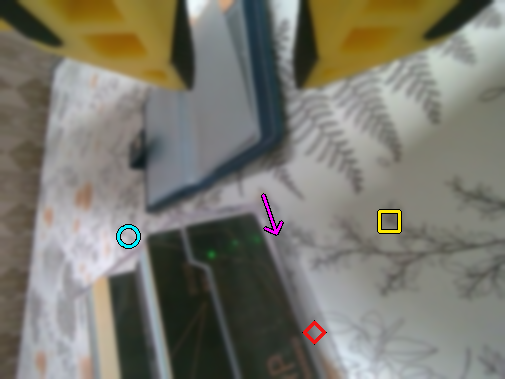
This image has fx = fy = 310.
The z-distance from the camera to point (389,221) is 116 mm.
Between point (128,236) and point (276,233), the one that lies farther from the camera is point (128,236).
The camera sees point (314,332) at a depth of 135 mm.
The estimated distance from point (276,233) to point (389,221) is 56 mm.
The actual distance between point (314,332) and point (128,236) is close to 211 mm.
